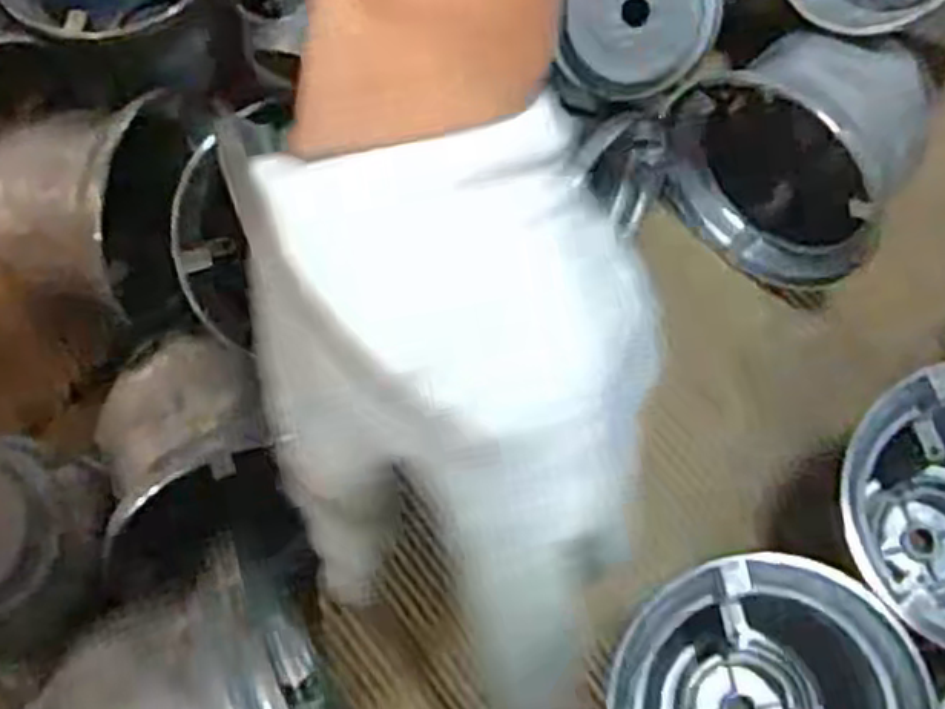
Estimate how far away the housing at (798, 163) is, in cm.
41.0
